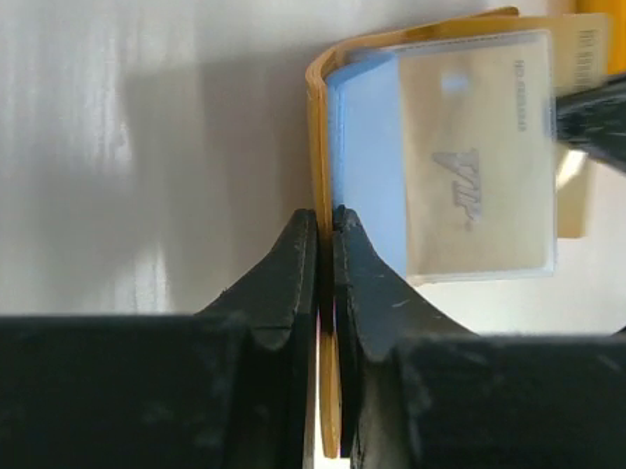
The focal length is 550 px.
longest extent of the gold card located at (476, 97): 7.9 centimeters
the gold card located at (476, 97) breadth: 4.9 centimeters
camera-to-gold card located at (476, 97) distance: 17.8 centimeters
